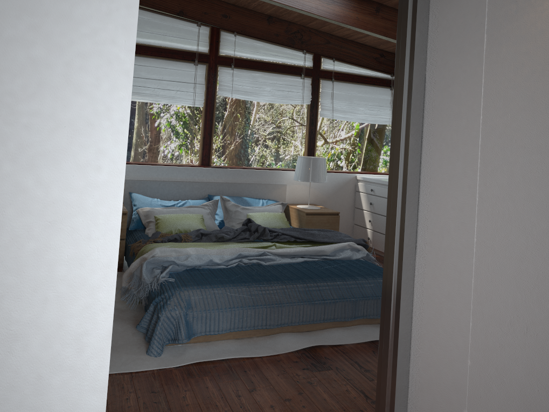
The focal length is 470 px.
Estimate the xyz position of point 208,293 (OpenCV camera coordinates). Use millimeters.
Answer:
(-418, 537, 3115)

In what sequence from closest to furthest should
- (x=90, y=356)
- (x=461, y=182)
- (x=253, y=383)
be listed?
(x=90, y=356), (x=461, y=182), (x=253, y=383)

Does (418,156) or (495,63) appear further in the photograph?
(418,156)

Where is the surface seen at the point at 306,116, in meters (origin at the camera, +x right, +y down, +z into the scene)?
(0.41, -1.13, 5.88)

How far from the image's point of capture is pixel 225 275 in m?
3.44

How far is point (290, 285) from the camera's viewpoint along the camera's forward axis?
3.36 meters

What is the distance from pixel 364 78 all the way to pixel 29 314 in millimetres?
6041

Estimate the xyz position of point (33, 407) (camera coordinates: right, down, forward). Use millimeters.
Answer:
(-268, 220, 571)

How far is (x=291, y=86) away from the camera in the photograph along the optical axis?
18.7ft

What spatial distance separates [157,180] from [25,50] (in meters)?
4.71

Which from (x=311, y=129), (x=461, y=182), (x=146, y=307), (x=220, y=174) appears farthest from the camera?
(x=311, y=129)

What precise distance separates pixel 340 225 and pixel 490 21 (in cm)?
500

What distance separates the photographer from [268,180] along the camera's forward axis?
566cm

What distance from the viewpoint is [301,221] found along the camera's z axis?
5.31 meters

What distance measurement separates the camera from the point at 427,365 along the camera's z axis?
1491mm

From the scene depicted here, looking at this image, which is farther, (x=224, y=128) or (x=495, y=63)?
(x=224, y=128)

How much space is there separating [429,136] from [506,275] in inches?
17.8

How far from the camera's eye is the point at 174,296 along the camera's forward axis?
3.03 metres

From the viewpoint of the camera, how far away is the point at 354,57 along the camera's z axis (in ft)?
19.9

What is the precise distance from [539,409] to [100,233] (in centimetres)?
108

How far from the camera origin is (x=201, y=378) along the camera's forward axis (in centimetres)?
266

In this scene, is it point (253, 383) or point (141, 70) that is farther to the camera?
point (141, 70)

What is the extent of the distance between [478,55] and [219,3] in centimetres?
461
